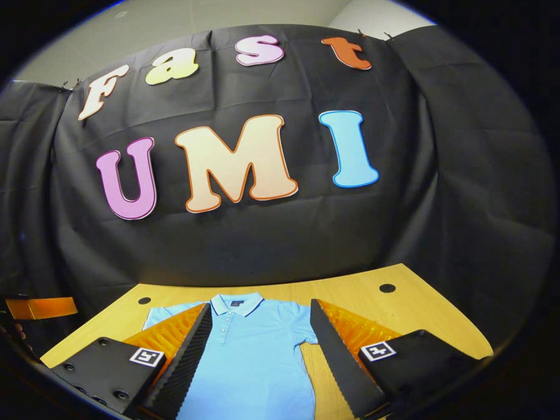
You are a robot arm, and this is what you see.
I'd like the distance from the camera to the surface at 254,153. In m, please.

0.594

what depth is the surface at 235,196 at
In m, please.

0.596

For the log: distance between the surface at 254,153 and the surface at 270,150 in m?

0.051

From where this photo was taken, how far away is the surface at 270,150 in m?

0.600

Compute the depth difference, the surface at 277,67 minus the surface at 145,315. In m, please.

0.125

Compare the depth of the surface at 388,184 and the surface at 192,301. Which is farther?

surface at 388,184

